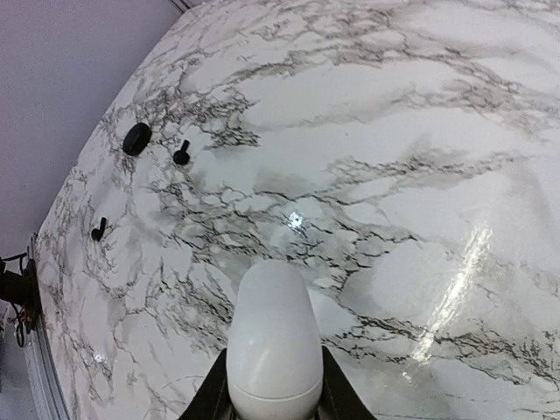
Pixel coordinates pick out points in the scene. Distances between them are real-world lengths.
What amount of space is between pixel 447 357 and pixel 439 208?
79mm

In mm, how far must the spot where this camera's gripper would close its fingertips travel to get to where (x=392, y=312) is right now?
76

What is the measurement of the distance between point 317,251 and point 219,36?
39.7 centimetres

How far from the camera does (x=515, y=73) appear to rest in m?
0.146

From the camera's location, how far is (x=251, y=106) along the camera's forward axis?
0.919 feet

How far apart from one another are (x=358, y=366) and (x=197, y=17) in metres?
0.673

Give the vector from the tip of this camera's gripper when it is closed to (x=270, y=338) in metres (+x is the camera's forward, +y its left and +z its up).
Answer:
(-0.028, 0.002, 0.022)

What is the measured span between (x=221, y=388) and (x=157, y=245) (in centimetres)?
22.2

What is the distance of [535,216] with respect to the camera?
0.115 m

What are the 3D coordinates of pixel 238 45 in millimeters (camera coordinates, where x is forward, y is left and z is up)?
(364, 46, 219)

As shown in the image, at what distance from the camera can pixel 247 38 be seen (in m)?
0.359

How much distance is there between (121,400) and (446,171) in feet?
1.039

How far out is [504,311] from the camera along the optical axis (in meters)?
0.108

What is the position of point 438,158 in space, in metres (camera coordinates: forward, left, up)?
(0.160, -0.099, 0.029)

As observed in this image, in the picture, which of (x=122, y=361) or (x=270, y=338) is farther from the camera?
(x=122, y=361)

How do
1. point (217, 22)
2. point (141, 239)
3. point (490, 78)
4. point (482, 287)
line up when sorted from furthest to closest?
point (217, 22) → point (141, 239) → point (490, 78) → point (482, 287)

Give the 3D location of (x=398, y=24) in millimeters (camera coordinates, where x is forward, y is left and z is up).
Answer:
(223, -115, 166)

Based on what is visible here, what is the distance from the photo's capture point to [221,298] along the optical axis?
203 mm

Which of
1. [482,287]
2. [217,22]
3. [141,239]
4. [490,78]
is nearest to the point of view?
[482,287]

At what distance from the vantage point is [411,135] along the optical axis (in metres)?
0.176

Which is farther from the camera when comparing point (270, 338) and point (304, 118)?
point (304, 118)

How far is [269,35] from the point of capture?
33.1 cm

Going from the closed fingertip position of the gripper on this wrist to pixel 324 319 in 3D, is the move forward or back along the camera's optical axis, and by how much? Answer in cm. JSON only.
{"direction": "forward", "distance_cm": 6.5}

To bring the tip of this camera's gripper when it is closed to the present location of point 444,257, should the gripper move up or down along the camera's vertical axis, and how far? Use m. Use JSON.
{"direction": "up", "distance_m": 0.026}

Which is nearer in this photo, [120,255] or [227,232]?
[227,232]

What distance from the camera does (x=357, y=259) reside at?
0.537 feet

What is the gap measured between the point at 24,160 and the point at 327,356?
79.0 centimetres
